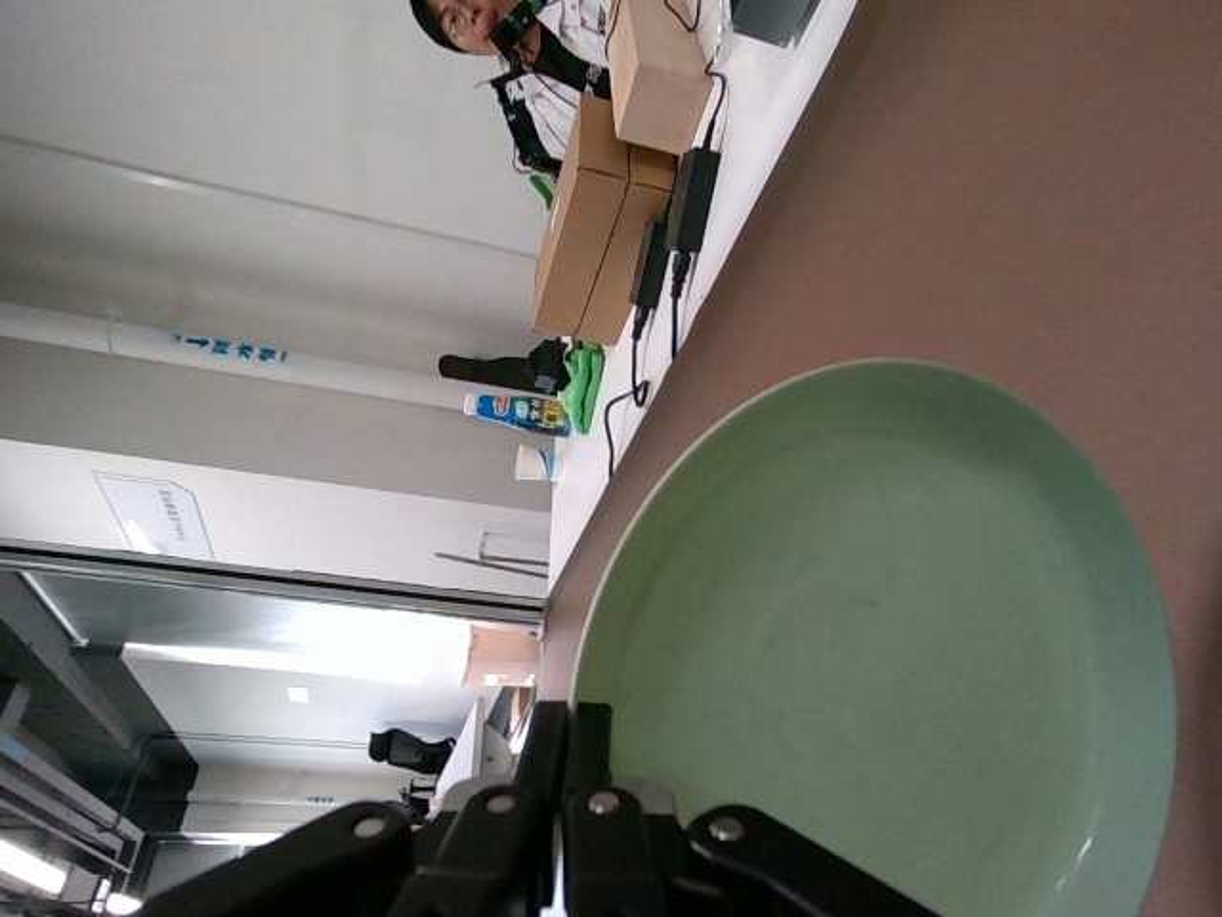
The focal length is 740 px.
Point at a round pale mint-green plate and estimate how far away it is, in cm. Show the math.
Pixel: (875, 629)
Opposite edges: (633, 525), (1172, 724)
Size in pixels = sqrt((1172 - 633)**2 + (724 - 525)**2) = 575 px
Actual size ~ 15.0 cm
Depth = focal length * actual size / size in pixels = 740 * 15.0 / 575 = 19.3 cm
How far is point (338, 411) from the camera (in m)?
2.96
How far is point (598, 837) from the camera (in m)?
0.11
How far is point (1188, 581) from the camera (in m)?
0.23
